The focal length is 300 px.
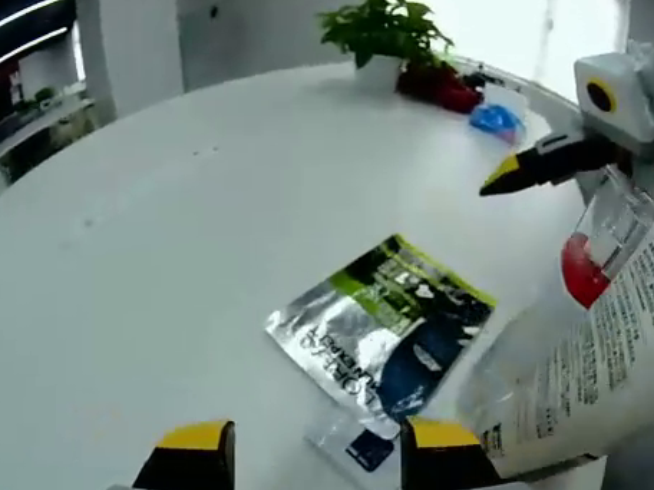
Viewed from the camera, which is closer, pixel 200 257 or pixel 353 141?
pixel 200 257

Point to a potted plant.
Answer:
[386,29]

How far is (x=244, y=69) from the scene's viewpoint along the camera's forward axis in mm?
2430

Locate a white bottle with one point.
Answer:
[601,370]

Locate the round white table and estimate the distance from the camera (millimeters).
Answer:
[135, 255], 258 millimeters

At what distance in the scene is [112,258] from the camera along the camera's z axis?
0.255m

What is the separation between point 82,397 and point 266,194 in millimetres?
277

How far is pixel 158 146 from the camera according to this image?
479 millimetres

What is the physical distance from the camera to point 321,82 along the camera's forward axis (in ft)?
3.040

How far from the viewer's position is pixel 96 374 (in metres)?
0.161

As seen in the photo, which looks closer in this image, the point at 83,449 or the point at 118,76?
the point at 83,449

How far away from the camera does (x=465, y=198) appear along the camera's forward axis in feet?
1.214

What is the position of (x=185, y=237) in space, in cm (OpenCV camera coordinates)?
(-14.0, -1.1, 28.0)

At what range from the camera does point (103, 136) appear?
0.591 m

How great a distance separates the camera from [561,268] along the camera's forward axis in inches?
3.93

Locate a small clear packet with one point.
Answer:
(353, 442)

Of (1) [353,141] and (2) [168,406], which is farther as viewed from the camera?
(1) [353,141]

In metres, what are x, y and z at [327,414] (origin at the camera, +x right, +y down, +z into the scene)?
(0.002, 0.101, 0.161)

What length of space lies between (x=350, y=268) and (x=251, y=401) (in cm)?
13.2

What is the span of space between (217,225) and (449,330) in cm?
23.6

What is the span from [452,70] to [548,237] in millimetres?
720
